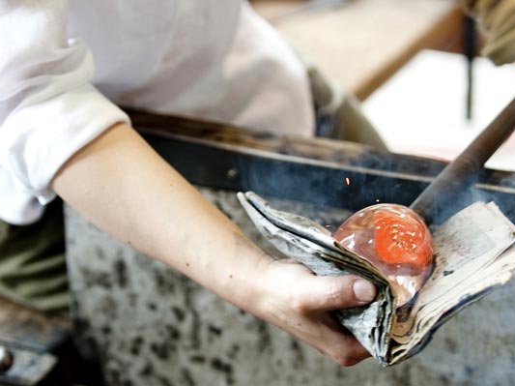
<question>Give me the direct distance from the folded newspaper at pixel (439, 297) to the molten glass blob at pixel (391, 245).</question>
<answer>I get 6 centimetres.</answer>
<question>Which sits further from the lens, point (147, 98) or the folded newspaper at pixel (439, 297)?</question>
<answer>Point (147, 98) is the more distant one.</answer>
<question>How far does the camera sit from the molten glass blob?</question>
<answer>Maybe 102 centimetres.</answer>
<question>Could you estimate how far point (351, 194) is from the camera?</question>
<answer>About 121 centimetres from the camera.</answer>
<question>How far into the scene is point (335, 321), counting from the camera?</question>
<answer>105 centimetres, roughly.</answer>
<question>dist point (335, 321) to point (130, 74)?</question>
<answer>Straight line: 44 centimetres.</answer>
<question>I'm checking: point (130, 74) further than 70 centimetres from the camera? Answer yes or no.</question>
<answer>yes</answer>
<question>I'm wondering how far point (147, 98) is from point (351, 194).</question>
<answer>The distance is about 32 centimetres.</answer>
